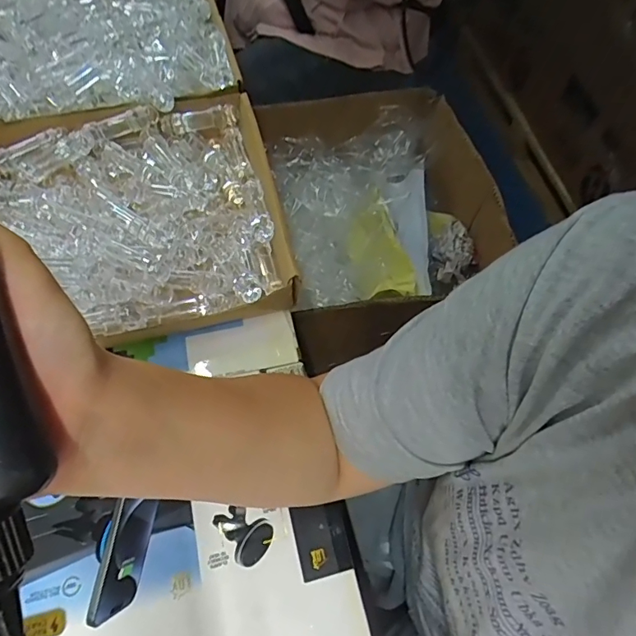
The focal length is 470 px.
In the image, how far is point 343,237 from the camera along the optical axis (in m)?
0.80

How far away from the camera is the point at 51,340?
0.16 metres

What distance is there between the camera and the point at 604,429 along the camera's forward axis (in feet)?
0.71

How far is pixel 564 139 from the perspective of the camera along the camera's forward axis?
1135 mm

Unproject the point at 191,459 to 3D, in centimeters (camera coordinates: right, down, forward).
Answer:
(-6.1, 6.9, 22.8)

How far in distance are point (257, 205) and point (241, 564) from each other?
1.140ft

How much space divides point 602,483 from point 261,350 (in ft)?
1.00

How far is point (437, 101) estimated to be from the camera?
75.6 centimetres

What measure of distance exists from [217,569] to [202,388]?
0.20 meters

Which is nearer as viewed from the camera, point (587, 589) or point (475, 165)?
point (587, 589)

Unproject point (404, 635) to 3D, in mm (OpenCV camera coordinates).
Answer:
(99, 362, 535)

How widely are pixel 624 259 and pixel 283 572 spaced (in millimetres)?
322

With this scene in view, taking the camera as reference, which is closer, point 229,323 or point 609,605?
point 609,605

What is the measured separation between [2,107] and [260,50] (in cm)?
45.8

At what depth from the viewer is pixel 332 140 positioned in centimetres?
82.7

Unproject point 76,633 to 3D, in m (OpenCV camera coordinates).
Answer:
(-0.176, 0.229, 0.340)

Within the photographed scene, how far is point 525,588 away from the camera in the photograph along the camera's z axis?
0.839 feet

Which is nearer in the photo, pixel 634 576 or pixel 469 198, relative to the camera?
pixel 634 576

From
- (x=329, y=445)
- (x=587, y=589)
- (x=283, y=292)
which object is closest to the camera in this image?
(x=587, y=589)

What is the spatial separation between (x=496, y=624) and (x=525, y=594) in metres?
0.04

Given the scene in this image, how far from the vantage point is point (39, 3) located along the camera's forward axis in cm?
56.9

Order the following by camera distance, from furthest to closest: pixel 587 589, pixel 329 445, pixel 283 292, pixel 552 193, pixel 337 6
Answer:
pixel 552 193 > pixel 337 6 > pixel 283 292 > pixel 329 445 > pixel 587 589

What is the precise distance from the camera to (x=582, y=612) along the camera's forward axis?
23.9 centimetres
